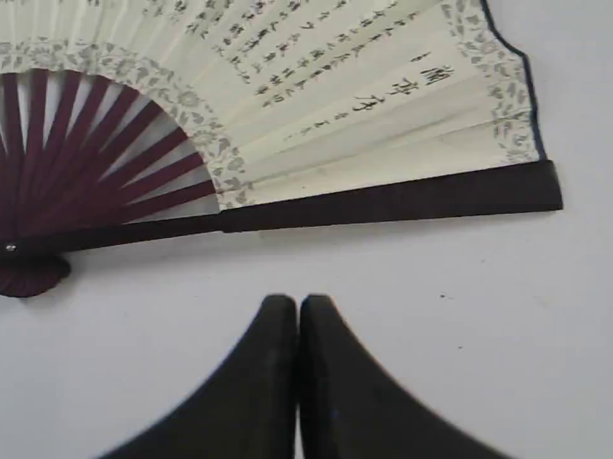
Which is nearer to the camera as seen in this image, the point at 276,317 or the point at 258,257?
the point at 276,317

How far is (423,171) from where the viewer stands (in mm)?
335

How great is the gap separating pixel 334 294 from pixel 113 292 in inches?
4.91

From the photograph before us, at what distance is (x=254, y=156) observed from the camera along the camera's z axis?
325 millimetres

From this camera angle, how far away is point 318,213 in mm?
321

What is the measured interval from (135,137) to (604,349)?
28.7 cm

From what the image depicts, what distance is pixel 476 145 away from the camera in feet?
1.117

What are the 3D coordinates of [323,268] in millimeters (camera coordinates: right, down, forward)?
(10, 22, 333)

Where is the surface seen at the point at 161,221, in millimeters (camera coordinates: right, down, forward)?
(-78, -4, 311)

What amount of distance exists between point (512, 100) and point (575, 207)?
72 mm

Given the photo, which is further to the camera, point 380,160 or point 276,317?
point 380,160

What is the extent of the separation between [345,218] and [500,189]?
9.1 cm

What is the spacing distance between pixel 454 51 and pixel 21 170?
0.262 m

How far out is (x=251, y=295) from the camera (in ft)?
1.083

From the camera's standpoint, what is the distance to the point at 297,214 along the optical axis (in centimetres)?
31.9

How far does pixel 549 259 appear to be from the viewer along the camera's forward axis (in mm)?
337

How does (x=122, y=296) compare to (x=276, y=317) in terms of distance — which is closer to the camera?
(x=276, y=317)

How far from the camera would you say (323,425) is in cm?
7.2

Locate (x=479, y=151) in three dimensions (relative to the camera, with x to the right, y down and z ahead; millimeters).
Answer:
(101, -46, 341)

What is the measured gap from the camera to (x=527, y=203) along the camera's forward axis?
337 mm

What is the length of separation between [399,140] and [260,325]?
0.253 m
